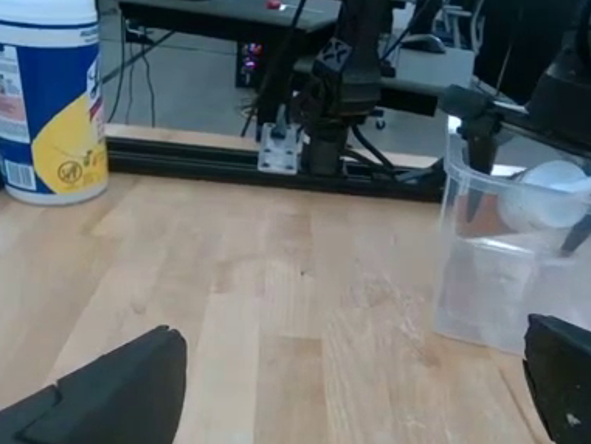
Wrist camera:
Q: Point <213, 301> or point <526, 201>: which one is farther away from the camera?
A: point <213, 301>
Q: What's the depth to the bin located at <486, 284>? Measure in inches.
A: 15.3 inches
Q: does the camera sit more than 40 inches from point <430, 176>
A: no
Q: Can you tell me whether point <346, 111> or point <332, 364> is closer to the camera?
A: point <332, 364>
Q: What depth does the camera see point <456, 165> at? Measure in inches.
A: 13.9 inches
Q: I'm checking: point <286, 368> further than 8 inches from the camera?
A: yes
